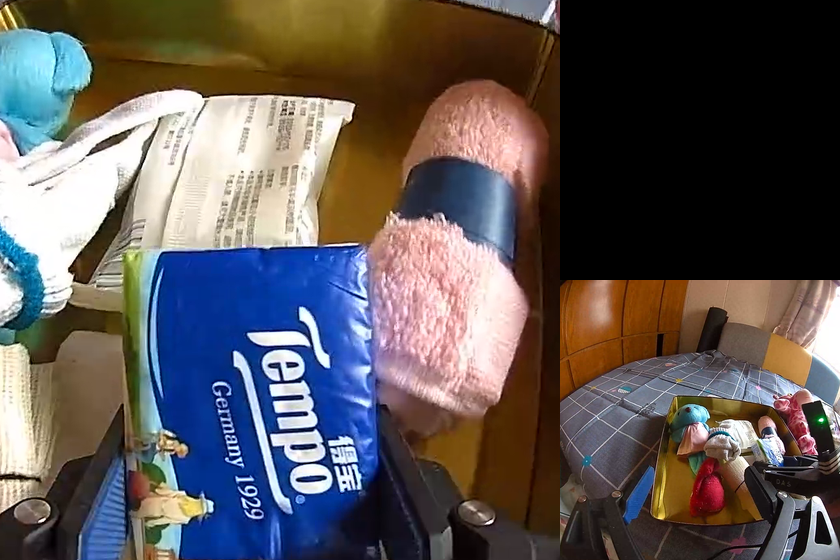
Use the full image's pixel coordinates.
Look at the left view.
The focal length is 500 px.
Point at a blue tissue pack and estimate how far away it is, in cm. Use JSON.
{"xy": [256, 406], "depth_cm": 9.5}
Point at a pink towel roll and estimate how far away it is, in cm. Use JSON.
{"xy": [459, 268], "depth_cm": 11.8}
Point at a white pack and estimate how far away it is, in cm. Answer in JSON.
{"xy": [239, 178], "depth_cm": 15.2}
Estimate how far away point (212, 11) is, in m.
0.206
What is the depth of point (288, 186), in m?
0.146
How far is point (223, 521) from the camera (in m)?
0.090
